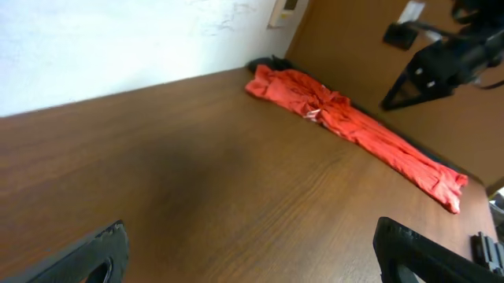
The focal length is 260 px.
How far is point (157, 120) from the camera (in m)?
0.50
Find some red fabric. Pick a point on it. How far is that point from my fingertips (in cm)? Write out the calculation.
Where the fingertips would meet: at (250, 232), depth ≈ 9.5 cm
Red fabric: at (287, 87), depth ≈ 78.0 cm
Ahead = object depth - fingertip depth = 78.0 - 9.5 = 68.5 cm
Right of the fingertips ≈ 10.7 cm
Down from the fingertips ≈ -20.0 cm
Total distance = √(ahead² + right² + down²) = √(68.5² + 10.7² + (-20.0)²) = 72.2 cm
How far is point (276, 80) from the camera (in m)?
0.78
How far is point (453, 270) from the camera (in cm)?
5.9
